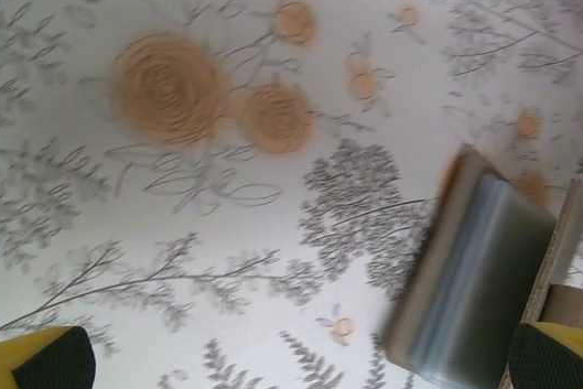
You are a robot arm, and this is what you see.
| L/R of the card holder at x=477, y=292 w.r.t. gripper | right |
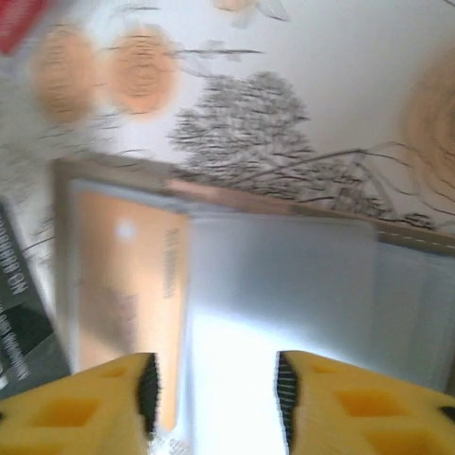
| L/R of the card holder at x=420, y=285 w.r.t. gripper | right |
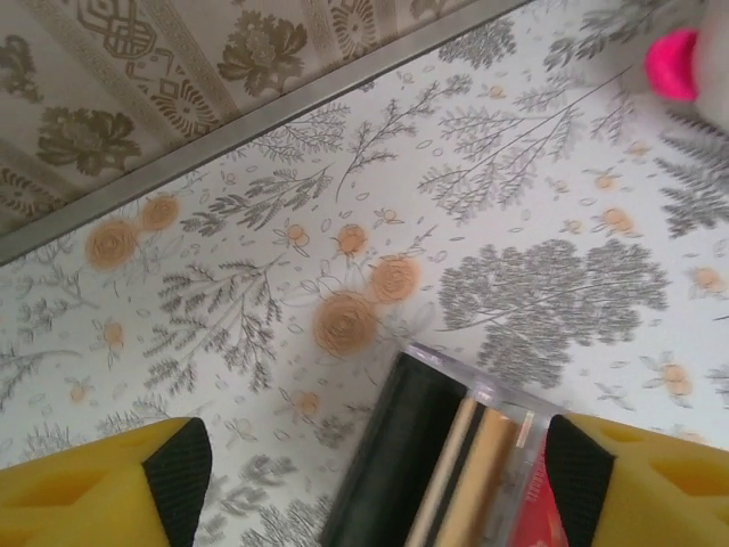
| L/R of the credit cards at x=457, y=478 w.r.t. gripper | right |
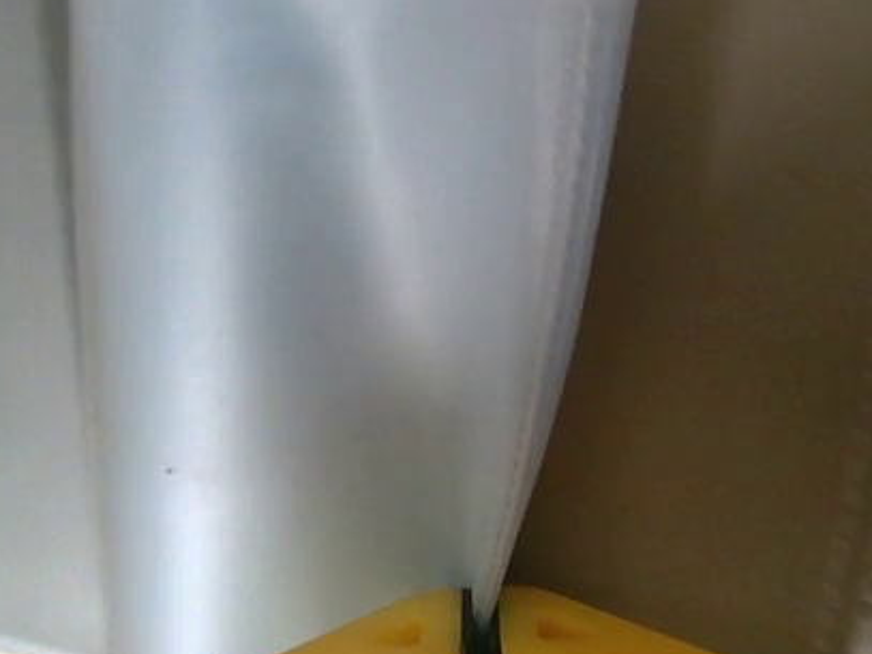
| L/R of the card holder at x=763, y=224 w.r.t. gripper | right |
